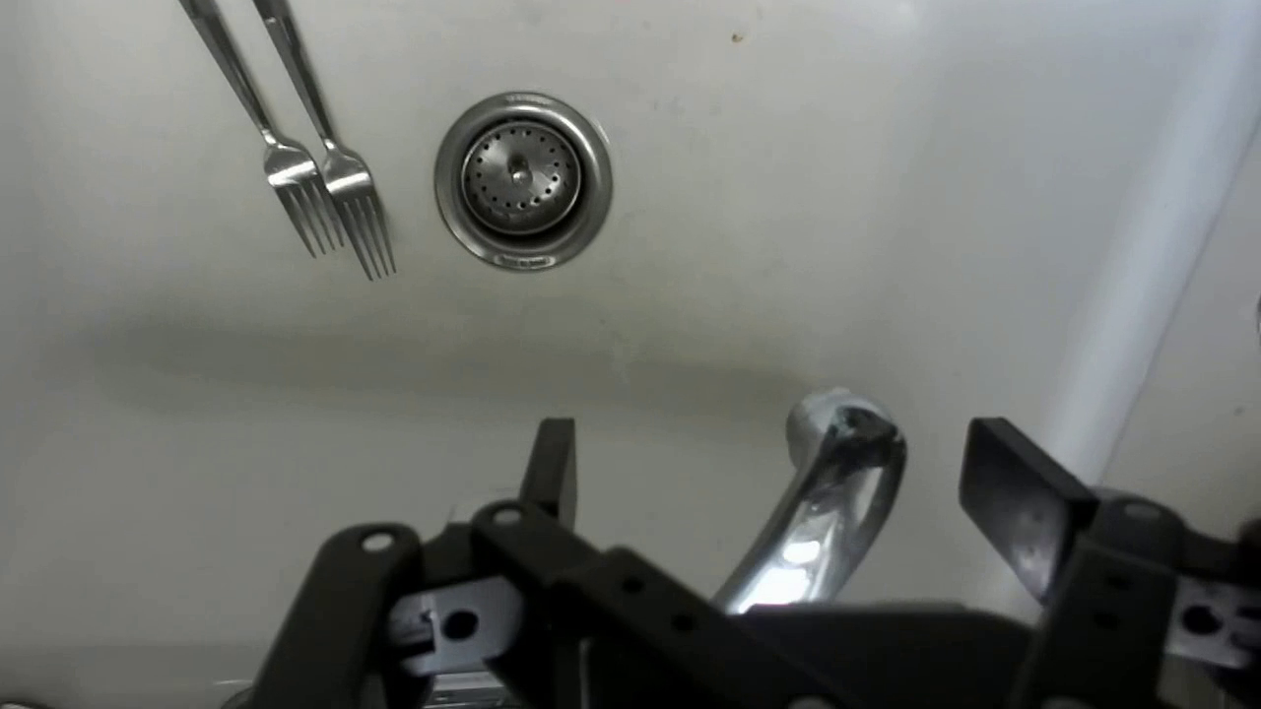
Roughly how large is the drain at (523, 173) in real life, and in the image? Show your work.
Real size ≈ 11.5 cm
Edge pixels: (523, 94), (523, 270)
Size in the image = 270 - 94 = 176 px
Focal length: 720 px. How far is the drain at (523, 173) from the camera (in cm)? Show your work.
Depth = focal length · real size / size in the image = 720 · 11.5 / 176 = 47.0 cm
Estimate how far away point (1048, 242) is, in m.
0.55
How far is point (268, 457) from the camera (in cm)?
43.7
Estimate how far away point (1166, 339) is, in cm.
56.3
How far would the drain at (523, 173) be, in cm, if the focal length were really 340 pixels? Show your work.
Depth = focal length · real size / size in the image = 340 · 11.5 / 176 = 22.2 cm
